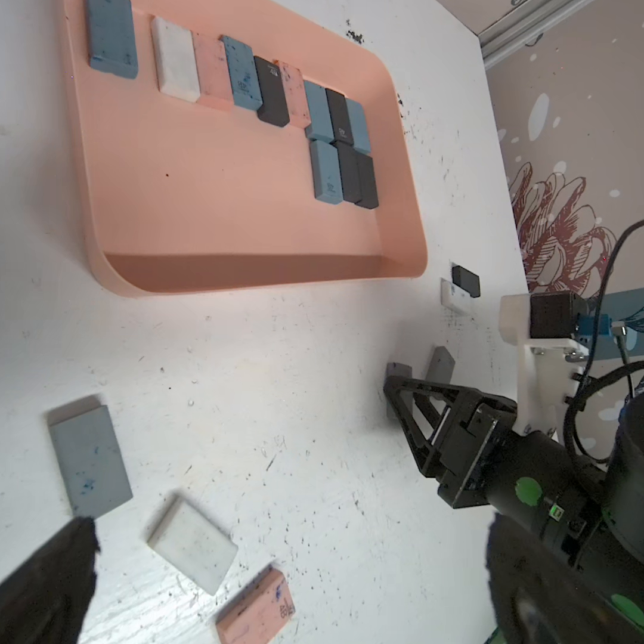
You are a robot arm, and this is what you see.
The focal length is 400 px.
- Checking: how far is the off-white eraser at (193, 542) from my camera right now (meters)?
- 0.209 meters
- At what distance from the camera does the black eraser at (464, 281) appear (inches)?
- 17.8 inches
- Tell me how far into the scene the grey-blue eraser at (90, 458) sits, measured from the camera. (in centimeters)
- 18.5 centimeters
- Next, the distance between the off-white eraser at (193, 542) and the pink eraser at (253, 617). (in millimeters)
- 57 millimeters
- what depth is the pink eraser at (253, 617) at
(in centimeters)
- 22.3 centimeters
